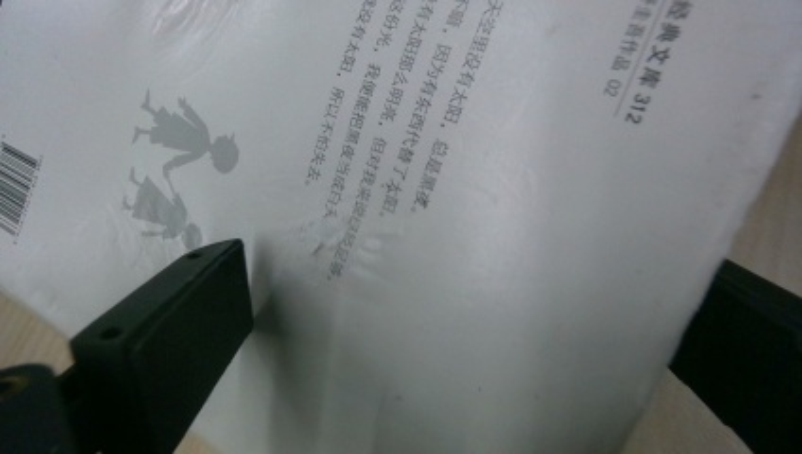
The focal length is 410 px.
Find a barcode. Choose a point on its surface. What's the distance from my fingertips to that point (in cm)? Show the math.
Where the fingertips would meet: at (436, 254), depth ≈ 11.4 cm
Barcode: at (17, 165), depth ≈ 13.2 cm
Ahead = object depth - fingertip depth = 13.2 - 11.4 = 1.8 cm
Right of the fingertips ≈ -13.4 cm
Down from the fingertips ≈ -2.8 cm
Total distance = sqrt(ahead^2 + right^2 + down^2) = sqrt(1.8^2 + (-13.4)^2 + (-2.8)^2) = 13.8 cm
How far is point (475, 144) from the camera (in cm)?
8.3
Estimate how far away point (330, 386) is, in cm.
8.5
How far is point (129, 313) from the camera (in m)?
0.062
